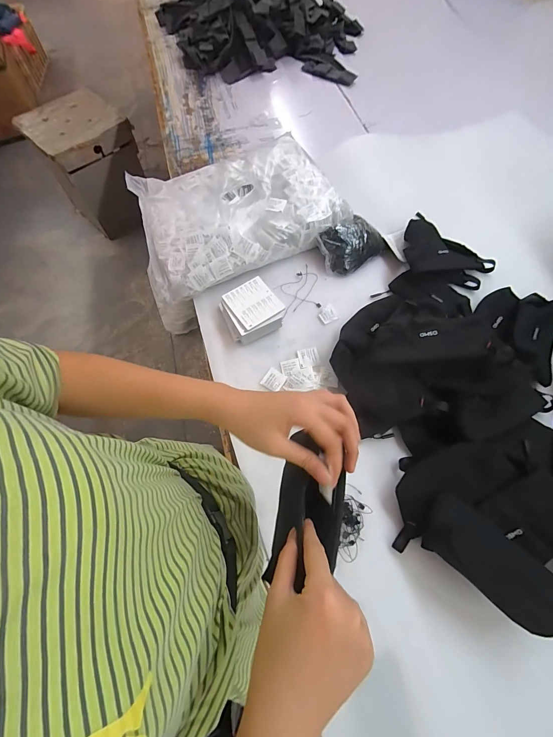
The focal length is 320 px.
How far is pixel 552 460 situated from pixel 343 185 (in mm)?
910

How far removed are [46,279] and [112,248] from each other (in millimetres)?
398

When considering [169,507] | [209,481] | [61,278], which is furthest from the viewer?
[61,278]

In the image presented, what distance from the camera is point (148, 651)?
0.202 metres

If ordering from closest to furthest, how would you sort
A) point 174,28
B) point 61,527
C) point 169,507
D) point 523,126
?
1. point 61,527
2. point 169,507
3. point 523,126
4. point 174,28

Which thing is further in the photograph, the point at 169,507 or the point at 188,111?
the point at 188,111

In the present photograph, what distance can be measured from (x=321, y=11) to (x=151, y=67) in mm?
673

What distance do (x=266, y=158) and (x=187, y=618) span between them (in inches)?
34.50

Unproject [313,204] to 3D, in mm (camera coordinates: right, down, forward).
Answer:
(81, -363, 714)

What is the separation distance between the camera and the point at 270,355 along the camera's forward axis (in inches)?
26.11

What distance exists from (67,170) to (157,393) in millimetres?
1719

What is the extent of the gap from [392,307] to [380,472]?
1.031 ft

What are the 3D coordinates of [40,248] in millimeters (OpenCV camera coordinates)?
(-1374, -699, 1869)

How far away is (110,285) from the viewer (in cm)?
177.2

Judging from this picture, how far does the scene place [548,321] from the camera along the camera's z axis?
0.639 m

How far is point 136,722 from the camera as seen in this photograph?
177mm

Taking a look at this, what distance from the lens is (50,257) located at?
1847mm

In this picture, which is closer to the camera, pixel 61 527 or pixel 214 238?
pixel 61 527

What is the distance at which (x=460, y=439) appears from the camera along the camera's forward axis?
0.522 m

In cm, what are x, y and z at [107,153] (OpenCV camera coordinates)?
(-82.1, -104.8, 156.6)

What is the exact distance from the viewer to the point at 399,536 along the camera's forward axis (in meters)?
0.509

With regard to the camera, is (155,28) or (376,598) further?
(155,28)

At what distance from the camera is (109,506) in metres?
0.211
